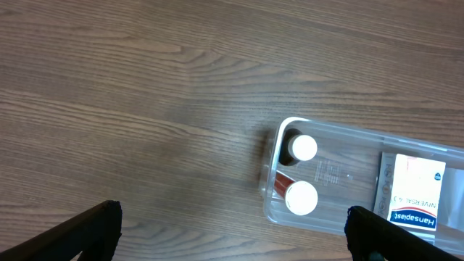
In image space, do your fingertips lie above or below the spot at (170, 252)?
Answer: above
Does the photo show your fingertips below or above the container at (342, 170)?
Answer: below
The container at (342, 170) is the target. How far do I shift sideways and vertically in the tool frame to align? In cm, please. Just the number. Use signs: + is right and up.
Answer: (18.3, -15.9)
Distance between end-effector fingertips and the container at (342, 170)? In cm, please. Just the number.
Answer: 35.0
